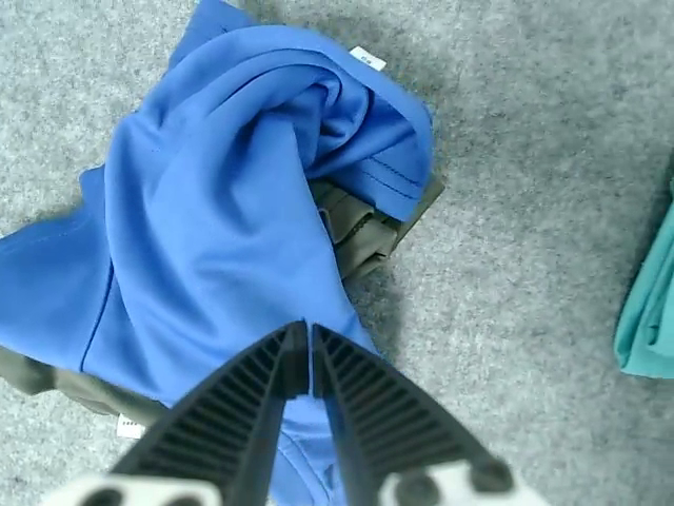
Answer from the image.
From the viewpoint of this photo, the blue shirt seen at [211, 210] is 0.16 metres away.
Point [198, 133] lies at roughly 0.16 metres from the camera.
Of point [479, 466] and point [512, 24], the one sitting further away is point [512, 24].
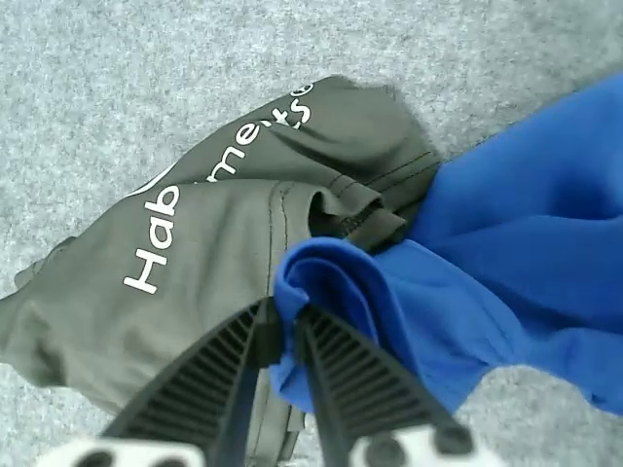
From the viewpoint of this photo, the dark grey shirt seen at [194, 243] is 0.19 metres away.
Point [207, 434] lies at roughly 0.08 metres from the camera.
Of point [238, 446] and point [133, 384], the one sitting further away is point [133, 384].
